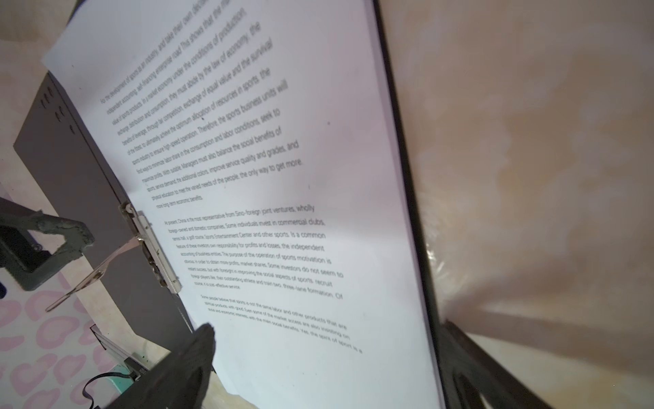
Say which is nearer to the lens: pixel (153, 85) or pixel (525, 269). Reply in plain English.
Answer: Pretty sure it's pixel (525, 269).
Say which is nearer to the lens: the files seen at (283, 141) or pixel (315, 384). Reply in plain English.
Answer: Pretty sure it's the files seen at (283, 141).
Say which is nearer to the lens: pixel (468, 135) or pixel (315, 354). Reply in plain English.
Answer: Pretty sure it's pixel (468, 135).
From the camera, how far is pixel (255, 100)? (in centimetres) Reply in plain English.
Answer: Pixel (255, 100) sits about 9.5 centimetres away.
Please report the distance between the lens and pixel (451, 374). (in centimetres) Reply in plain English.
Answer: 8.4 centimetres.
I want to know how far pixel (451, 374) is from the files seen at (283, 141). (in centimetres) Reply in plain English.
Answer: Roughly 10.6 centimetres in a straight line.
